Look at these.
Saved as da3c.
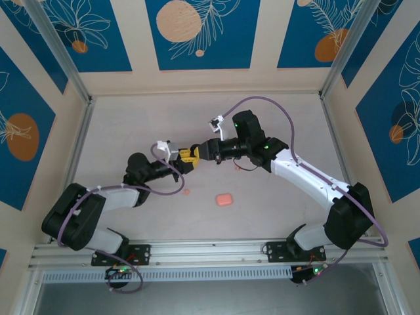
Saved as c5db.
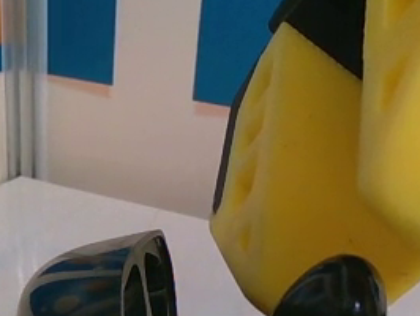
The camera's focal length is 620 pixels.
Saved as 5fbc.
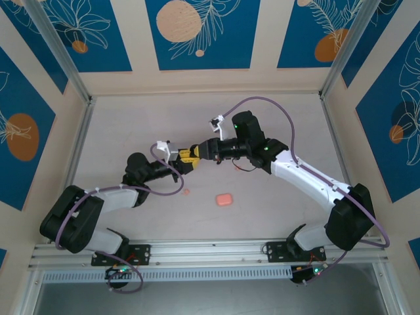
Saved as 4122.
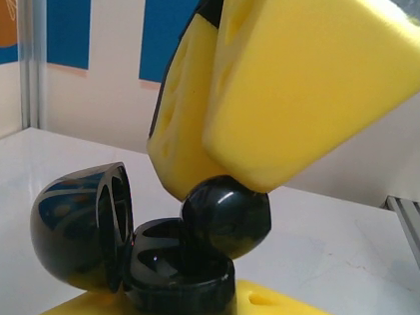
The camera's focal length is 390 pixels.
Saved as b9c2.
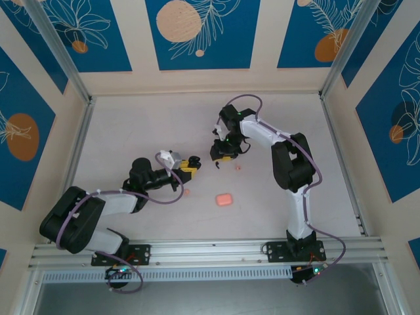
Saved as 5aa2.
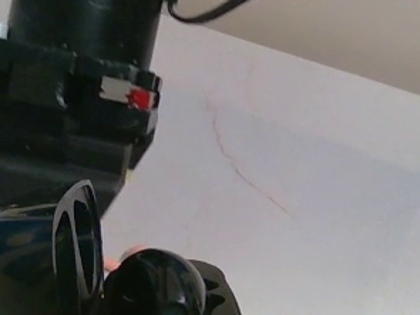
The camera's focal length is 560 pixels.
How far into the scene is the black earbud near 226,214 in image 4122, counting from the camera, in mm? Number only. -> 73
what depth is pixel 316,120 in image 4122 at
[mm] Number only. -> 64
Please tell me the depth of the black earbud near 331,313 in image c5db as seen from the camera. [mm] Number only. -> 73
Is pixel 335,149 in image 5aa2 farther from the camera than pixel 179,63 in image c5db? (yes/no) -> No
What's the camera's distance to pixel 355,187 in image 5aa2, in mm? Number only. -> 449
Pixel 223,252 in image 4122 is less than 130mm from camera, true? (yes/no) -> Yes
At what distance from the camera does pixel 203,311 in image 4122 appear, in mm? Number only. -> 71
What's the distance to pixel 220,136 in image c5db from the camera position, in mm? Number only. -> 779
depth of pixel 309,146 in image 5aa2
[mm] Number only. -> 492
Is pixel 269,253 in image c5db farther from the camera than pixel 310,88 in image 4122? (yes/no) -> Yes
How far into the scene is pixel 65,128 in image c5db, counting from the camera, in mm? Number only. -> 860
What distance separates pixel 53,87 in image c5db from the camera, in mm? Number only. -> 853
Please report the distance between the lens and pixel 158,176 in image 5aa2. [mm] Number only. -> 407
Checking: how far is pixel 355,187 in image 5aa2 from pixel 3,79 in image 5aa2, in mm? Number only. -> 328
